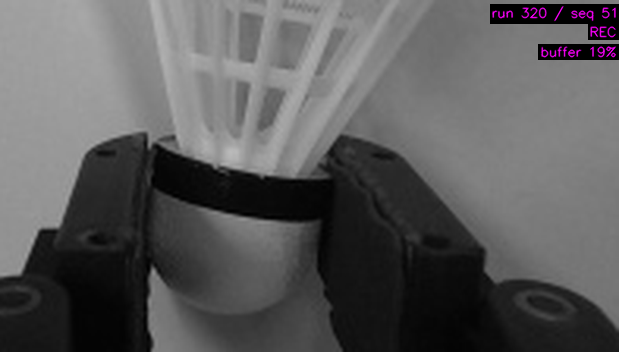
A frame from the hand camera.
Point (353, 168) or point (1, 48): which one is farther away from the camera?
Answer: Point (1, 48)
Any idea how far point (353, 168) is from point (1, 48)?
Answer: 78 mm
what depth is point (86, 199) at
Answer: 74 mm
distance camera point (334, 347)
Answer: 115 mm
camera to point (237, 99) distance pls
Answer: 81 mm
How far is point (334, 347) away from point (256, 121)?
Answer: 51 mm
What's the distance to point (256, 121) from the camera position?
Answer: 78 mm
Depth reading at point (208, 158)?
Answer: 80 mm
